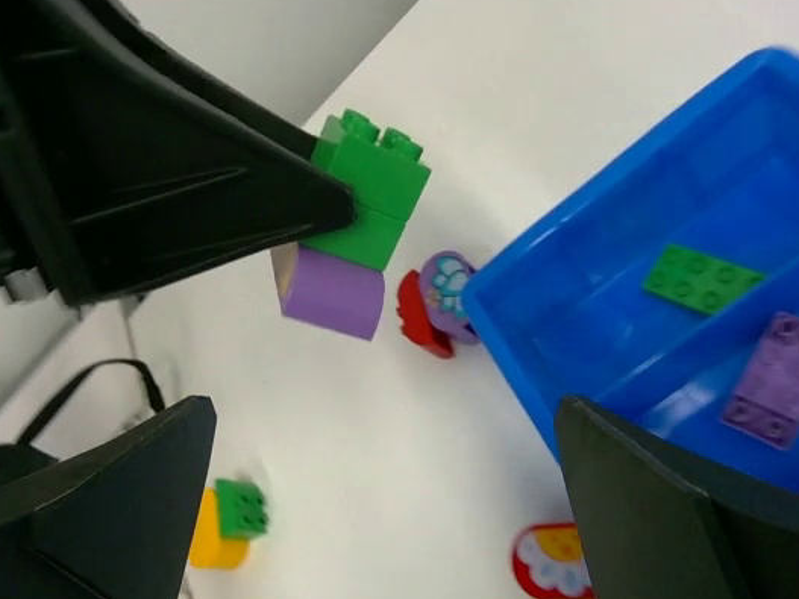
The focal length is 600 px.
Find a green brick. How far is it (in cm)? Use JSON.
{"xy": [689, 278], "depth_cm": 33.7}
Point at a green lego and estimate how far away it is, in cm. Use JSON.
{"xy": [243, 520], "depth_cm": 45.5}
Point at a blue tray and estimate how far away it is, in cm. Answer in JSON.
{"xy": [752, 176], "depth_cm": 34.4}
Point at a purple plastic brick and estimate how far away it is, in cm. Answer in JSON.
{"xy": [796, 355], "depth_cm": 28.3}
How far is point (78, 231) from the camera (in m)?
0.16
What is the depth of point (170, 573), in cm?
12.0
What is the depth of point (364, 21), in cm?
67.4
